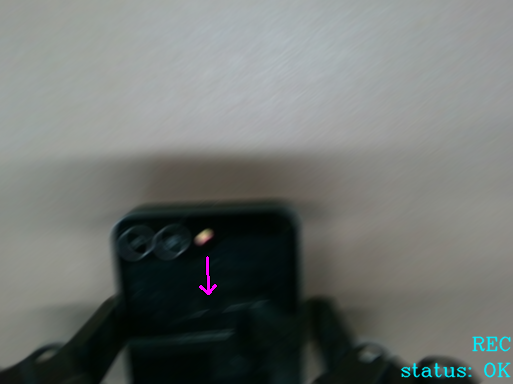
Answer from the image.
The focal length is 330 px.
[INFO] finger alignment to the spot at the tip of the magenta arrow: left by 0.2 cm, then up by 2.3 cm
